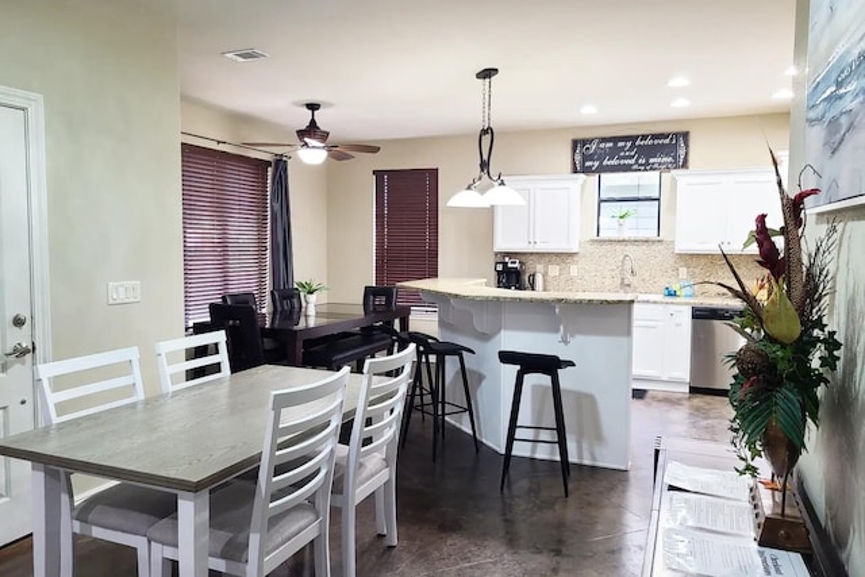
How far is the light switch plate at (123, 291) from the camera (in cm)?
328.2
